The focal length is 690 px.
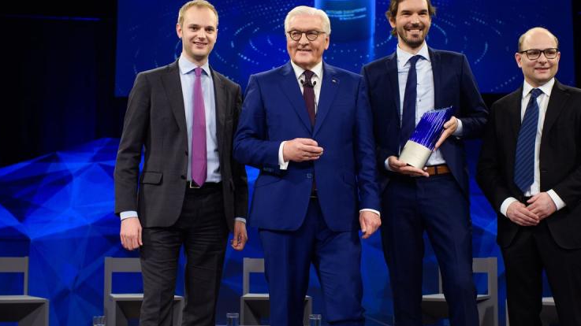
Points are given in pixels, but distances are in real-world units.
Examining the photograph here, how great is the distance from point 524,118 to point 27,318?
11.3ft

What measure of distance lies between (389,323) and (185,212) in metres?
3.79

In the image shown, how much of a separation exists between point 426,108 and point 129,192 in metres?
1.26

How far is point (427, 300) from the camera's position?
4.64 meters

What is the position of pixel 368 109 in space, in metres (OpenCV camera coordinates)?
(0.30, -0.21, 2.66)

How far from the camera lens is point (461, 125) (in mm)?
2751

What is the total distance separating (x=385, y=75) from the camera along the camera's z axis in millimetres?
2875

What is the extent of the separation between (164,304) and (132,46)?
378cm

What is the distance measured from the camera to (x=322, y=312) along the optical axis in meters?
6.31

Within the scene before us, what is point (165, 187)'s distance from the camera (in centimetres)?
275

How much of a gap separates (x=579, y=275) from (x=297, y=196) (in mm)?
1165

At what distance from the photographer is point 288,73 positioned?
2.64 meters

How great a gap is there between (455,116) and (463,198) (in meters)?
0.37

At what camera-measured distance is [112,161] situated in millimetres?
6178

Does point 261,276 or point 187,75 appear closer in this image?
point 187,75

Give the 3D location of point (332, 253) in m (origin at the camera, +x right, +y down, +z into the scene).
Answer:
(0.15, 0.33, 2.51)

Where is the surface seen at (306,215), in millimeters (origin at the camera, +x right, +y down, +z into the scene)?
(58, 192, 2514)

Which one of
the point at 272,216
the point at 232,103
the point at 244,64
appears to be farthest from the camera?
the point at 244,64

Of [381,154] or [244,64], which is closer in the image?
[381,154]

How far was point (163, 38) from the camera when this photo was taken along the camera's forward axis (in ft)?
20.0

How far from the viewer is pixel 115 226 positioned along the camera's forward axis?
20.3ft

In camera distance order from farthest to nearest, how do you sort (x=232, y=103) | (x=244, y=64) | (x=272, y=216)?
1. (x=244, y=64)
2. (x=232, y=103)
3. (x=272, y=216)

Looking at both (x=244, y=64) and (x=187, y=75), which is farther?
(x=244, y=64)
